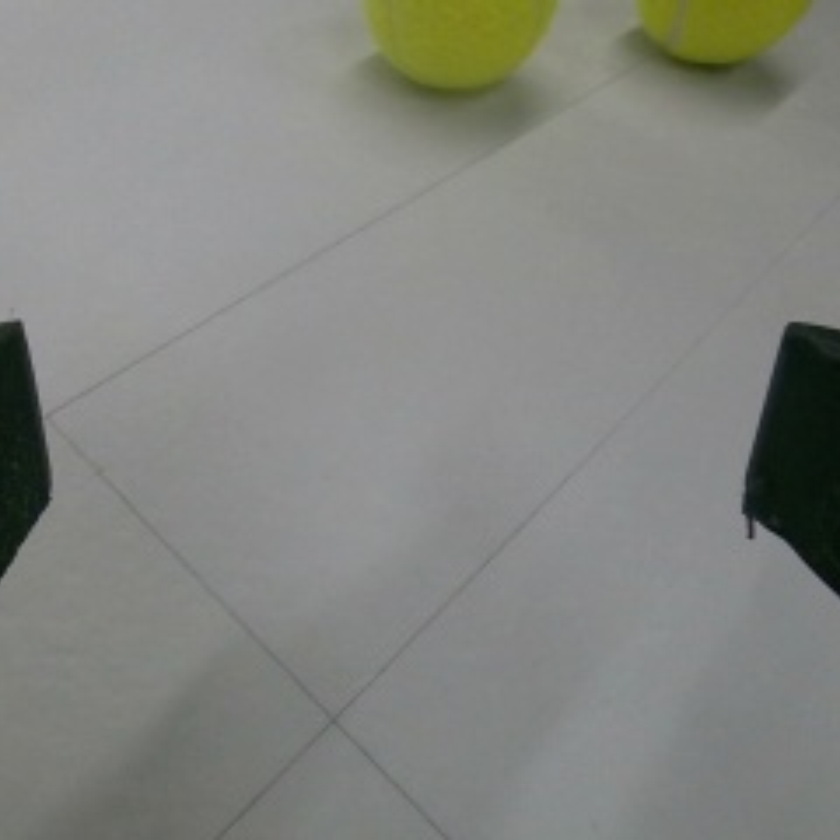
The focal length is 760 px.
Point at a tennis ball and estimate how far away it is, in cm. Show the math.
Position in the image: (456, 43)
Edge pixels: (379, 45), (537, 45)
Apparent span = 537 − 379 = 158 px
Physical span ≈ 5.2 cm
Depth = focal length × physical span ÷ apparent span = 760 × 5.2 ÷ 158 = 25.0 cm
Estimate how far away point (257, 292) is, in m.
0.197
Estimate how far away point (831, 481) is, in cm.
8.0
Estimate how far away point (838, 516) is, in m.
0.079
